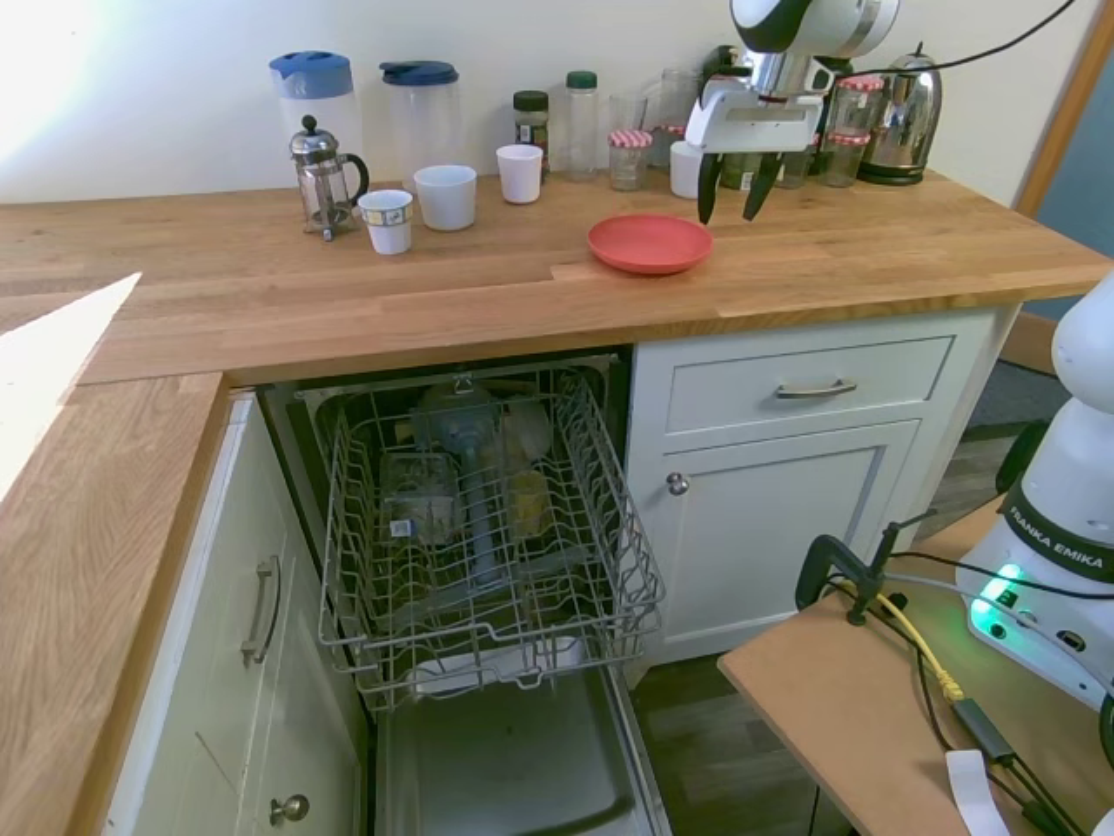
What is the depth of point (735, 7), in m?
0.671
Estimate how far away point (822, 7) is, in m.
0.635
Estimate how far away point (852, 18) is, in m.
0.659
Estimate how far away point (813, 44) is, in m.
0.675
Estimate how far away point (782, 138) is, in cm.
86.2
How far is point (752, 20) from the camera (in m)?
0.655
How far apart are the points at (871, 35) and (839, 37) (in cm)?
3.8
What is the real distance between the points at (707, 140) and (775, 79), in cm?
9.8
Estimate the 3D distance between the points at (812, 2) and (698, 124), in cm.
19.5
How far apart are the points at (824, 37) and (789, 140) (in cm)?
20.6
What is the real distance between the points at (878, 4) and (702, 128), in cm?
20.8
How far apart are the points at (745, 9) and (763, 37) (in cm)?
3.2
